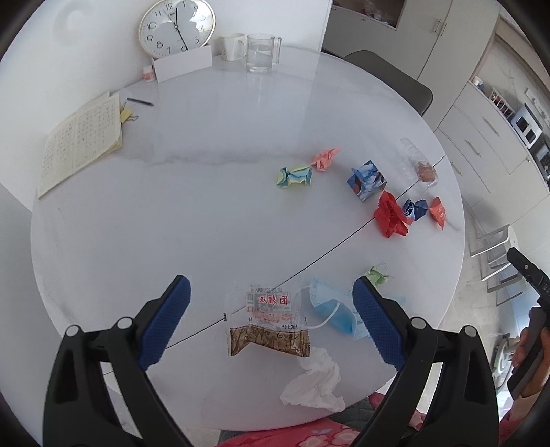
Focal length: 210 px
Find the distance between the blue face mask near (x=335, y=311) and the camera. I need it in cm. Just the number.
23.5

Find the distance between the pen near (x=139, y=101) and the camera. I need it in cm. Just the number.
44.3

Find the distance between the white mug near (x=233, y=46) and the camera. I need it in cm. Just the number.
52.6

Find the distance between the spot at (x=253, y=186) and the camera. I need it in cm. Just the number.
34.4

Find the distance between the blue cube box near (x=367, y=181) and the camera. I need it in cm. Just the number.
33.7

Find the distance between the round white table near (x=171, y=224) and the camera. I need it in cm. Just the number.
30.2

